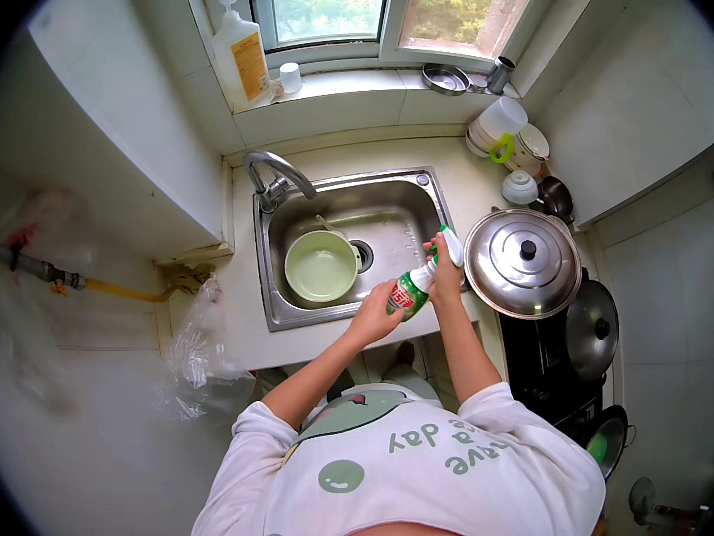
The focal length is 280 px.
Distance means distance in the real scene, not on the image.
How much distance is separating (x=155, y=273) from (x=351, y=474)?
0.72m

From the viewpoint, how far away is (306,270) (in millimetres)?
862

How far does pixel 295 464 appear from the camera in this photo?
0.22 metres

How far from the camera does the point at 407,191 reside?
2.503 feet

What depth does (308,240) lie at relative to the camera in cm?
97.9

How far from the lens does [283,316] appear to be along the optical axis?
0.64m

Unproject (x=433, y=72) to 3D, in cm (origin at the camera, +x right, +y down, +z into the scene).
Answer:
(20.9, -55.3, 60.4)

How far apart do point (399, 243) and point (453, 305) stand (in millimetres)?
464

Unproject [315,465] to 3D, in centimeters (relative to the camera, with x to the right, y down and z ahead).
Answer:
(-4.3, 19.2, 21.4)

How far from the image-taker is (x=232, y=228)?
27.04 inches

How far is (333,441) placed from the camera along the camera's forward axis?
0.25m

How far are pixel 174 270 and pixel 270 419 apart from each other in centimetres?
53.3

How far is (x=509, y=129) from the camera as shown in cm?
59.5

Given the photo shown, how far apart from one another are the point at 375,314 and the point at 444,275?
134 mm

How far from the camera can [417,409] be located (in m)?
0.28

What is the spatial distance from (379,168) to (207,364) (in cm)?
64.4

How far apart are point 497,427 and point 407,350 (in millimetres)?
1116

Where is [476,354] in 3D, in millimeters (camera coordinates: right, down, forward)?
(192, 139, 396)
